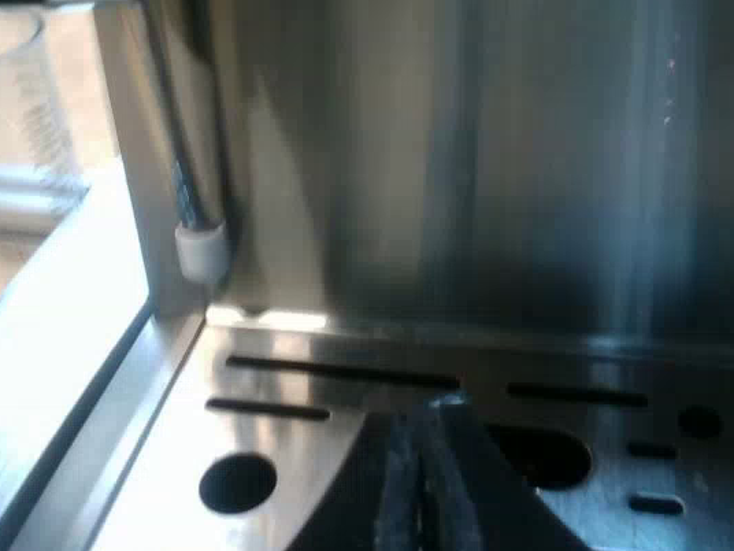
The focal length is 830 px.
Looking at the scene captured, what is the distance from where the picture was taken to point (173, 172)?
0.724ft

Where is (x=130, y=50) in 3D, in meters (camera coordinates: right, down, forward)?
(-0.055, -0.053, 0.201)

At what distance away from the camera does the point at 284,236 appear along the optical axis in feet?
0.774

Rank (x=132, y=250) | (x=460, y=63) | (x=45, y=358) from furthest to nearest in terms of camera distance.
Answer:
1. (x=132, y=250)
2. (x=45, y=358)
3. (x=460, y=63)

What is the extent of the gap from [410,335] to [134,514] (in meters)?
0.088

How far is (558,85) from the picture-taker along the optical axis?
19.3 cm

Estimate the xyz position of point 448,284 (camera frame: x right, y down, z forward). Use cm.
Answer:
(2.3, 0.2, 23.3)

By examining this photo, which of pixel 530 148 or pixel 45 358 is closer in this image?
pixel 530 148

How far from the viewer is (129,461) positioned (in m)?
0.216

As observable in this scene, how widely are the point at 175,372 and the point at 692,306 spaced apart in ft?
0.472

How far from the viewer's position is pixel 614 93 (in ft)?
0.627

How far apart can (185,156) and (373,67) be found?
0.180 ft

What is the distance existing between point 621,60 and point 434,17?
0.043 m

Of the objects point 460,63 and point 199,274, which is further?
point 199,274

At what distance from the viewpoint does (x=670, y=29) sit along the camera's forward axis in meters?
0.180

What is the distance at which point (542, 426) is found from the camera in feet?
0.695

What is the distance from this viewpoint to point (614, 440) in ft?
0.675
